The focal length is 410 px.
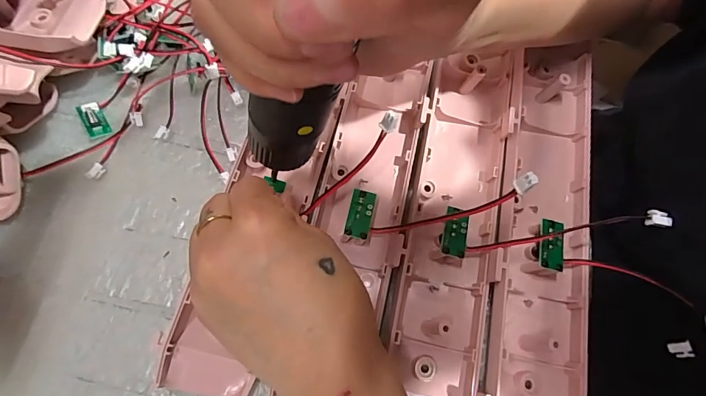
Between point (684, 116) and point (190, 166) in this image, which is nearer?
point (190, 166)

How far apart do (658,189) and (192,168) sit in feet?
1.20

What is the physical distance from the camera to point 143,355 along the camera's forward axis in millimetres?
239

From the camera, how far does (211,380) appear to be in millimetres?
226

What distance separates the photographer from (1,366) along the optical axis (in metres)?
0.23

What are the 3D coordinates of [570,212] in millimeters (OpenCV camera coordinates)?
(136, 9, 260)

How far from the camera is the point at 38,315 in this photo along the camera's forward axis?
0.25 meters

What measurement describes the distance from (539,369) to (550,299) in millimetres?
40

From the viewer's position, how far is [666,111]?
331 mm

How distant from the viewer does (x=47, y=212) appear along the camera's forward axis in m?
0.27

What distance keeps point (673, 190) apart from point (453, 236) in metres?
0.23

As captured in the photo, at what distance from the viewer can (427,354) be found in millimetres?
234

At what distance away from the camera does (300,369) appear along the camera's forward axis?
6.50 inches

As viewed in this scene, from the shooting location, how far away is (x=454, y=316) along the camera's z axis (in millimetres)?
243

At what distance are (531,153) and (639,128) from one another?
12.8 cm

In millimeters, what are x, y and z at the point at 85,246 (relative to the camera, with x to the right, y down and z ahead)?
(-168, 31, 260)

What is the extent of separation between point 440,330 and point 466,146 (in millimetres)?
121

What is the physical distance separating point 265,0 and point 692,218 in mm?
376

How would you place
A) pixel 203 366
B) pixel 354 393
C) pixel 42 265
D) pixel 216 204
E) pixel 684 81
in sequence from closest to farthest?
pixel 354 393, pixel 216 204, pixel 203 366, pixel 42 265, pixel 684 81

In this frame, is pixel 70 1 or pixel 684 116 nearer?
pixel 70 1

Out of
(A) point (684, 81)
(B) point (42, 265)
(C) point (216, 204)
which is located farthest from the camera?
(A) point (684, 81)

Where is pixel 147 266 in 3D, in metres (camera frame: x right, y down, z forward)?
(-0.127, 0.043, 0.256)

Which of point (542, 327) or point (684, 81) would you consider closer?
point (542, 327)
